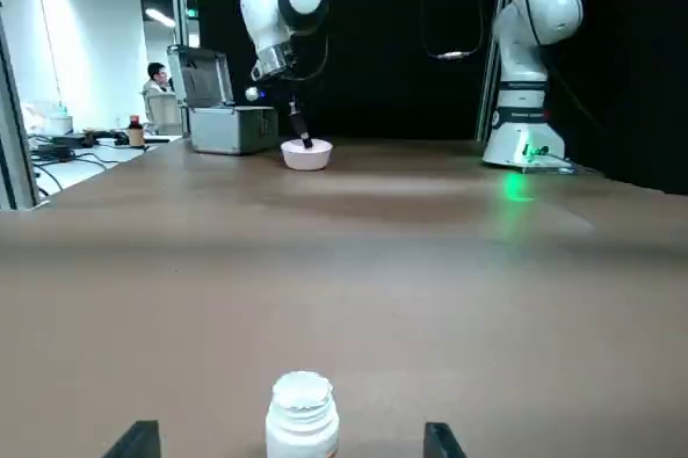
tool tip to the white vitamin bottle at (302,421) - 4 cm
